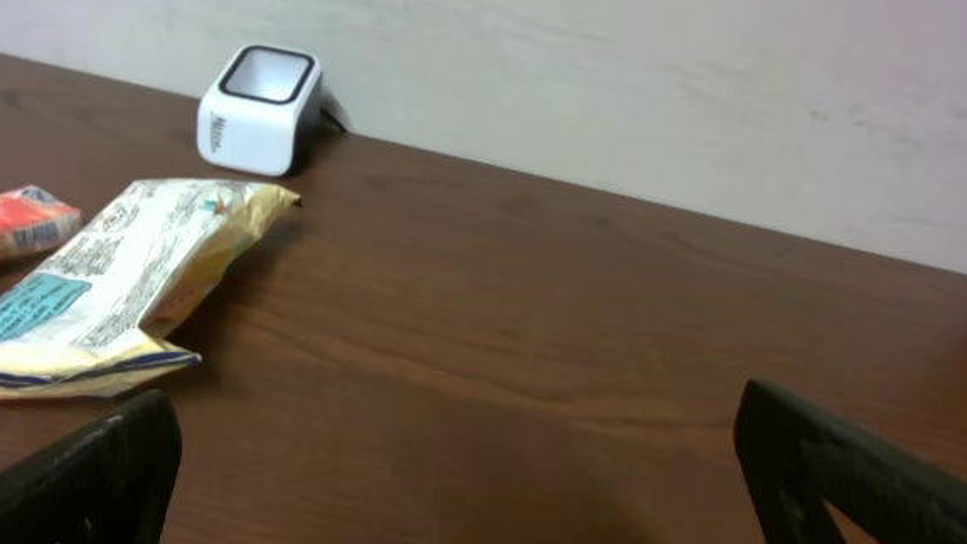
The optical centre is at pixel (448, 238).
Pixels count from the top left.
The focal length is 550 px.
Determine where the white barcode scanner lies with respect to the gripper's fingertips, reporting x, y, z in cm with camera axes x right, y down, z forward.
(-16.6, -15.3, 38.8)
Tell me the x, y, z offset in cm from the gripper's fingertips to the small orange packet, along camera axes x right, y down, z forward.
(-26.0, -4.4, 23.5)
